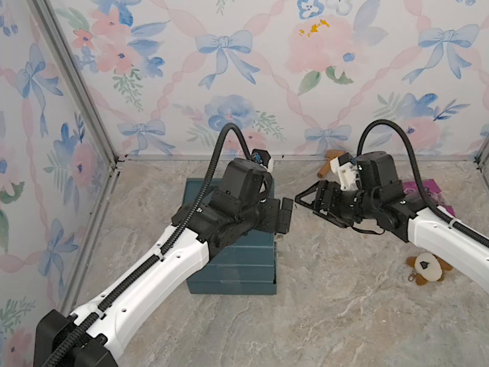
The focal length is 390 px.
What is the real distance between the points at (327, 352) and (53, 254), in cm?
70.2
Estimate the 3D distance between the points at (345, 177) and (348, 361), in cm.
40.2
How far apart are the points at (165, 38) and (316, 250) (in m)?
0.66
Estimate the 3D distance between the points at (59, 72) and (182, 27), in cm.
33.7
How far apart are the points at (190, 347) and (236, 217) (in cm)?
42.9
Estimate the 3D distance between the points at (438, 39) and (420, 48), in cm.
4.5
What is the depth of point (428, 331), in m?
0.89
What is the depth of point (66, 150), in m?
1.03
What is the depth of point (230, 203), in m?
0.59
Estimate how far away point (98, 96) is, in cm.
109.1
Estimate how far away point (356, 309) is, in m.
0.93
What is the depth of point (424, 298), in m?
0.94
